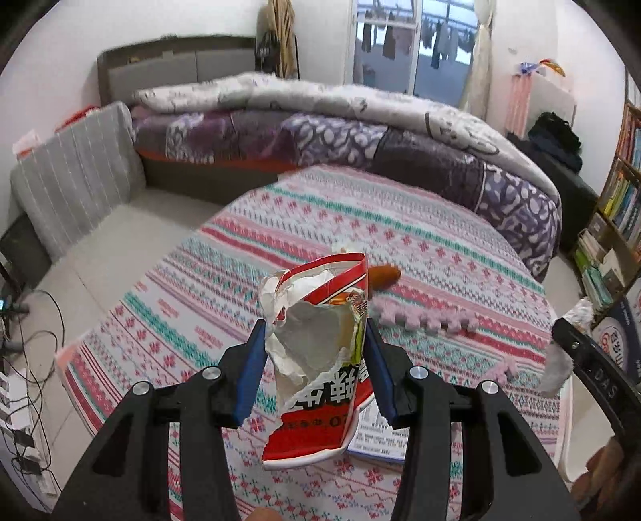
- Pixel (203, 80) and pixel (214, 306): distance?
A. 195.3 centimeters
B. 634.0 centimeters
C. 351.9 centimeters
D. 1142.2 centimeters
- A
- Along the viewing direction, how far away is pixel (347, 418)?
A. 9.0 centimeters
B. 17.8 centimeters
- A
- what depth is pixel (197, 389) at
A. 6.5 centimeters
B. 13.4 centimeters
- A
